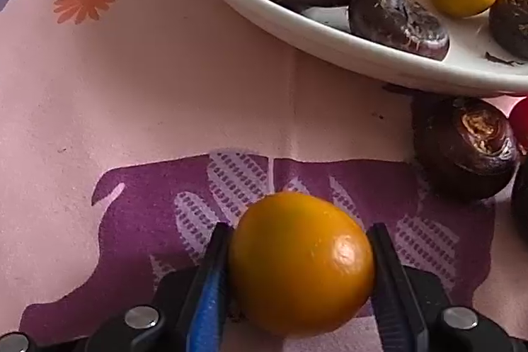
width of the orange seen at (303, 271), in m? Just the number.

0.035

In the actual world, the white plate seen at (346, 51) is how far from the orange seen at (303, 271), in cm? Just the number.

7.4

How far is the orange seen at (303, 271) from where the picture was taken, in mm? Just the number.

94

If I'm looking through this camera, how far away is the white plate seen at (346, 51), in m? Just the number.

0.138

